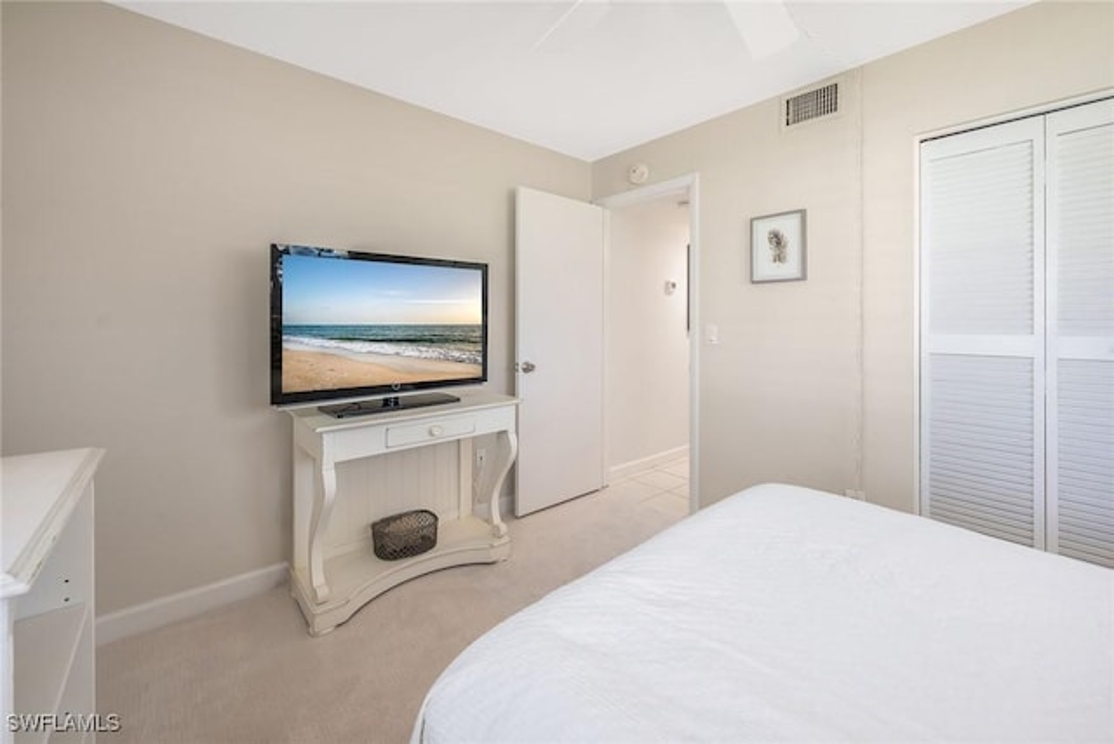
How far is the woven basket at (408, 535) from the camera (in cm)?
230.1
